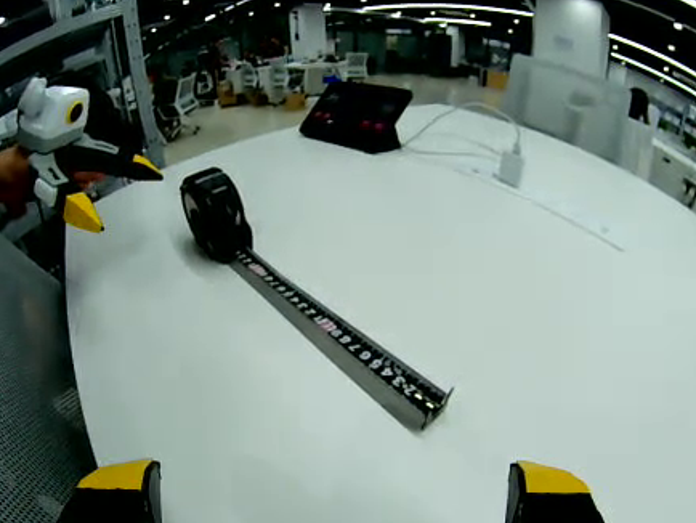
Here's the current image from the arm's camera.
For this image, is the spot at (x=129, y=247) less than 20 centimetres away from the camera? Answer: No.
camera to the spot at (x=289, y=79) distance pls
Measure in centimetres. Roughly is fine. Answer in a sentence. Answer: The range from the camera to the spot at (x=289, y=79) is 387 centimetres.
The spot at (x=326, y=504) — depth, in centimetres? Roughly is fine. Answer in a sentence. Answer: The camera sees the spot at (x=326, y=504) at a depth of 15 centimetres.
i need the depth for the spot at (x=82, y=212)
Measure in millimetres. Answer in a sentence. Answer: In camera coordinates, the spot at (x=82, y=212) has a depth of 229 millimetres.
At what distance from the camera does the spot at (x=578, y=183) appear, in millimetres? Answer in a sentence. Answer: From the lens, the spot at (x=578, y=183) is about 488 millimetres away.
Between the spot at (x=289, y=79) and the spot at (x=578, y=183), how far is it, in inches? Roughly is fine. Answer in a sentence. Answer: The spot at (x=289, y=79) lies at a distance from the spot at (x=578, y=183) of about 165 inches.
